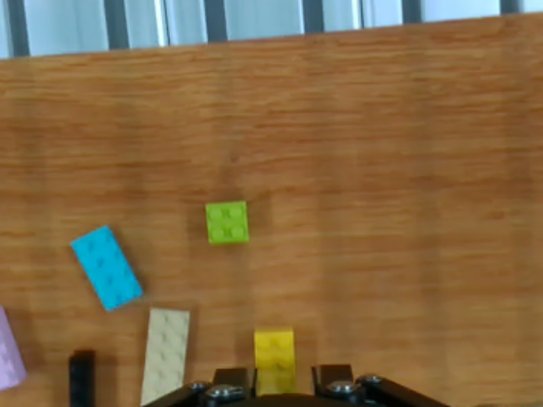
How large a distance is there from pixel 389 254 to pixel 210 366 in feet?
0.294

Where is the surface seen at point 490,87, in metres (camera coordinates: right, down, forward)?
(0.090, -0.048, 0.282)

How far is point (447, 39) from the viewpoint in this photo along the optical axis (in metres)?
0.281

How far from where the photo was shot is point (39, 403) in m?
0.297

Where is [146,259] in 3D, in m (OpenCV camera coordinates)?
(-0.053, 0.023, 0.291)

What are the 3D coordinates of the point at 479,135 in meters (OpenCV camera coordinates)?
(0.086, -0.028, 0.284)

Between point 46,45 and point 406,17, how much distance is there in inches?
5.79

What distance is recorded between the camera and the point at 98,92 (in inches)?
11.18

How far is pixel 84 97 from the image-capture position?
0.284 meters

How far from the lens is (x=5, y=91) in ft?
0.932

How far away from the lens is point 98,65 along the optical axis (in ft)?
0.928

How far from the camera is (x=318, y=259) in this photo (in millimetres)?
290

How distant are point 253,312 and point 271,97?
91mm

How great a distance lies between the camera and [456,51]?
28.1 cm

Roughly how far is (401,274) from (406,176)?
0.041 m

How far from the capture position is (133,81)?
0.283 meters

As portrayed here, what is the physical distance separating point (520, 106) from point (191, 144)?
5.38 inches

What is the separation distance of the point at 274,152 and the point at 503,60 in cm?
10.1
